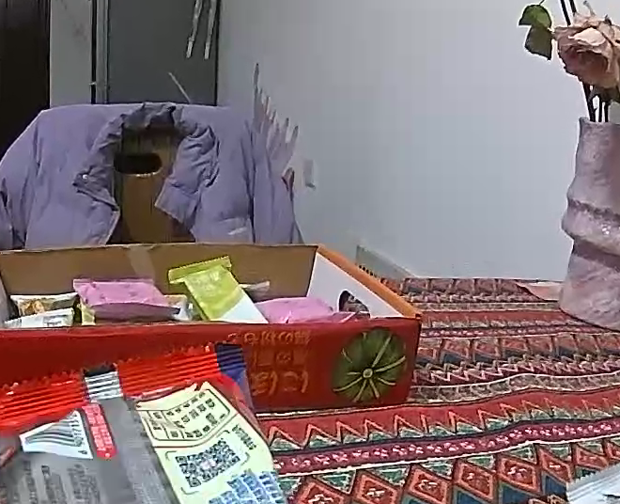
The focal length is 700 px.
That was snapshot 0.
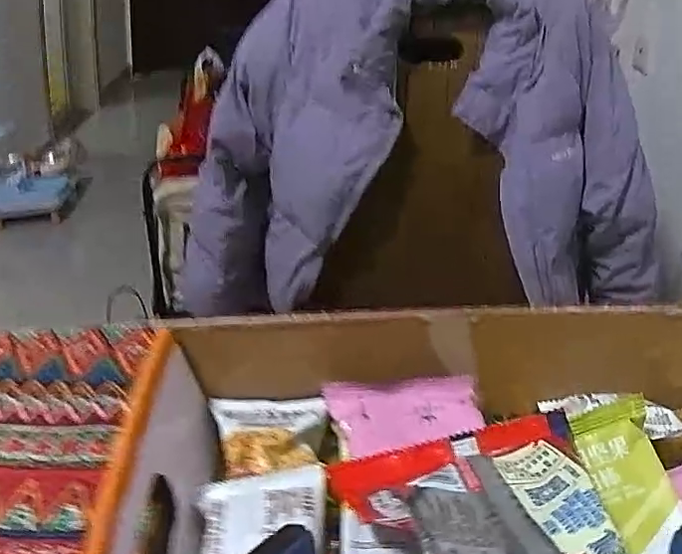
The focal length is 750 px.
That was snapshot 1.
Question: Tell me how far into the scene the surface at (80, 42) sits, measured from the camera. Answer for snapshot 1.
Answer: ~3.65 m

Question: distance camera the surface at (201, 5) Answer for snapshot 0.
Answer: ~3.04 m

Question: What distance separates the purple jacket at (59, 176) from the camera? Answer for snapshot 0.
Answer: ~1.28 m

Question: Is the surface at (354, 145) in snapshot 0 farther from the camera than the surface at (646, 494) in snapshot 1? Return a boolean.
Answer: True

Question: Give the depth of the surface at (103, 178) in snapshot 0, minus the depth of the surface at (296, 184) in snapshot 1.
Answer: 0.23 m

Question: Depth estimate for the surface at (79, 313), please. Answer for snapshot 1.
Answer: ~2.01 m

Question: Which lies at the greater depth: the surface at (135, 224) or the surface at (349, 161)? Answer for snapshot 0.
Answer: The surface at (349, 161)

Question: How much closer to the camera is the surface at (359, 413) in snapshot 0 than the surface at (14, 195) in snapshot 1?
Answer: 1.99 m

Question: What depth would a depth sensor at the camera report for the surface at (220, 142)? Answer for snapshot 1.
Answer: ~1.12 m

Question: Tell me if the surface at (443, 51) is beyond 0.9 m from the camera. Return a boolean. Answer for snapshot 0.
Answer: True

